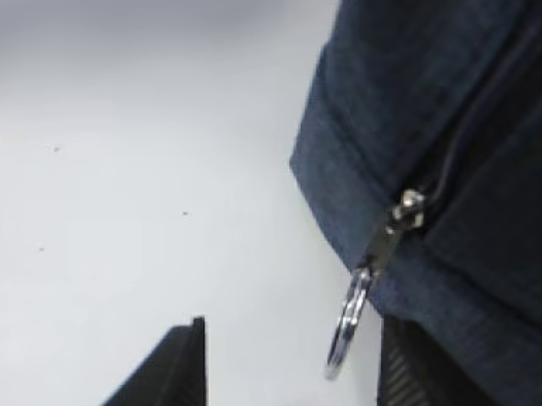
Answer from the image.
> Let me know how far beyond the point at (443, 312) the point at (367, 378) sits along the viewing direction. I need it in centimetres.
6.8
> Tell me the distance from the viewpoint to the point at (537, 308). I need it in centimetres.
11.9
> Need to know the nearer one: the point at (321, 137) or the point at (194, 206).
point at (321, 137)
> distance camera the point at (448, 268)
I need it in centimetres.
13.1
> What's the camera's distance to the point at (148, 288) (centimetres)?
22.4
